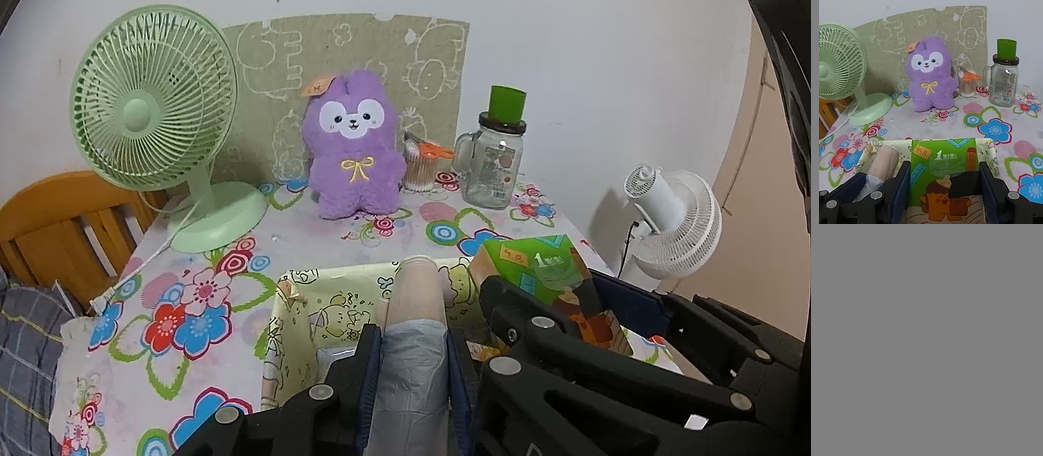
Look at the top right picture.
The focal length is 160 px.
<question>What does the purple plush toy located at (930, 73) measure across, in centimeters?</question>
<answer>Around 12.0cm, I'd say.</answer>
<question>Tell me the distance between the camera and the green tissue pack located at (944, 180). Answer in centimeters.</question>
<answer>Looks like 10.0cm.</answer>
